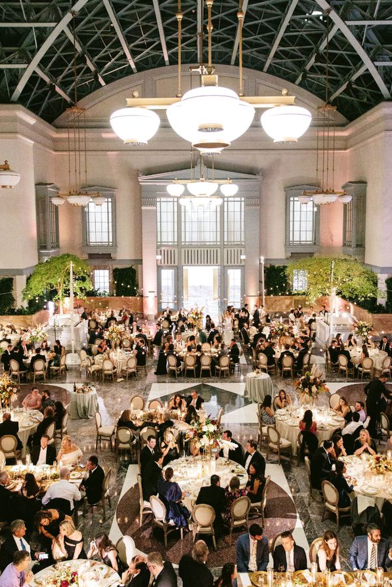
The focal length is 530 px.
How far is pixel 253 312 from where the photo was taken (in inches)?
938

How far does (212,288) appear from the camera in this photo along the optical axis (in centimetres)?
2993

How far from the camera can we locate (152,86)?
80.2 feet

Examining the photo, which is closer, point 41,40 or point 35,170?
point 41,40

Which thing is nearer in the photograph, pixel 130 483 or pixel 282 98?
pixel 282 98

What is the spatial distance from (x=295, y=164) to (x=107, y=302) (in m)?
11.0

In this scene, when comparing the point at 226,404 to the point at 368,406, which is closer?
the point at 368,406

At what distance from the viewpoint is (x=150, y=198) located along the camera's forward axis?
24.6 m

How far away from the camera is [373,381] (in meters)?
11.5

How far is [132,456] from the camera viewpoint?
1059cm

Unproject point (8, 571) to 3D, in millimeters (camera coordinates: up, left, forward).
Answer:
(-2835, 1910, 5603)

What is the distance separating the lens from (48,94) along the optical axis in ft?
72.3

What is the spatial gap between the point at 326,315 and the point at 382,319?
196 centimetres

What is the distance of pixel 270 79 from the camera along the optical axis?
24.4m

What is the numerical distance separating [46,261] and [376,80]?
13.8 meters

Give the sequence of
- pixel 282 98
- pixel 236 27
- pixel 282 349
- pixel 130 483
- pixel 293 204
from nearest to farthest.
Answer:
pixel 282 98
pixel 130 483
pixel 282 349
pixel 236 27
pixel 293 204

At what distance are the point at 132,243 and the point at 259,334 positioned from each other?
10497mm

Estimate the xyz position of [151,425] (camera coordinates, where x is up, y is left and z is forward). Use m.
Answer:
(-2.46, 0.84, 10.13)

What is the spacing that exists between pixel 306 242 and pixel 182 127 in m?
23.2

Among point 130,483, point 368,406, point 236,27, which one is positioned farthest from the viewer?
point 236,27

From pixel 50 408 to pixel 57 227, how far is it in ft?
49.3

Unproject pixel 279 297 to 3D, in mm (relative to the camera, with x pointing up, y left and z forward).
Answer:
(-170, -3865, 24748)

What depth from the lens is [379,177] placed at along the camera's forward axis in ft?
64.6
